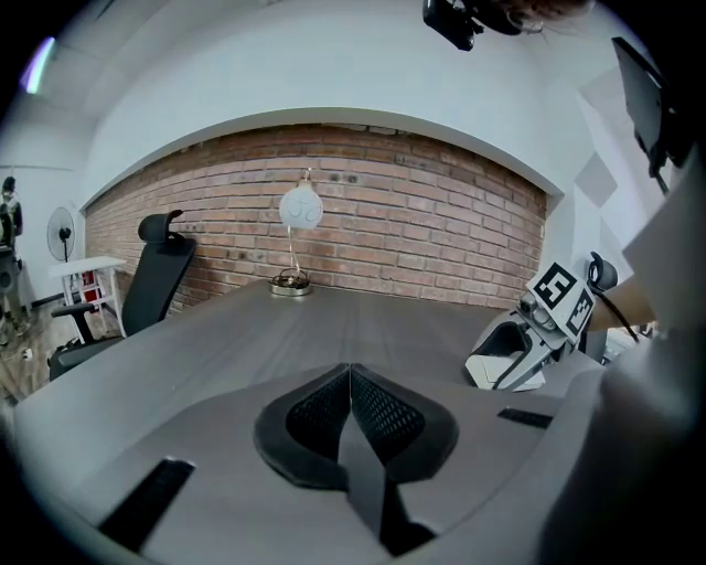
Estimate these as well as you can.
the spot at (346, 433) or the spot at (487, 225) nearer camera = the spot at (346, 433)
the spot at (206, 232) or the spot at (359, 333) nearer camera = the spot at (359, 333)
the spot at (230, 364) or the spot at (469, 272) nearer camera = the spot at (230, 364)
